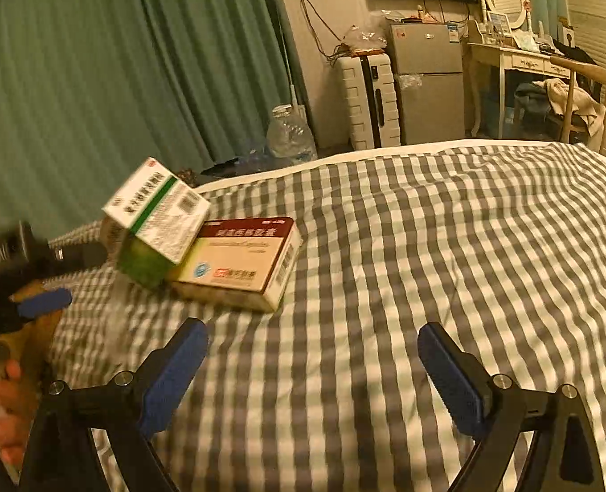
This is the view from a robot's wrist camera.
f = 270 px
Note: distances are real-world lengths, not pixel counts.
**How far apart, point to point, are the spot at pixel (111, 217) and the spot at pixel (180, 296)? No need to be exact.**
~10 centimetres

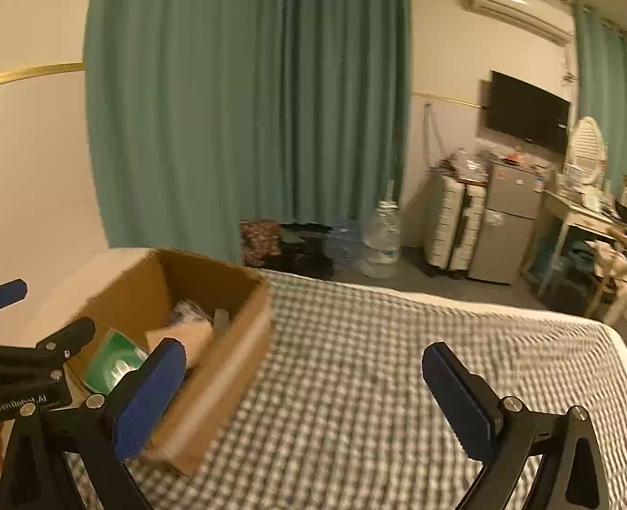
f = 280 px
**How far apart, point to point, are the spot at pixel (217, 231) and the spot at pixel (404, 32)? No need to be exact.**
~176 centimetres

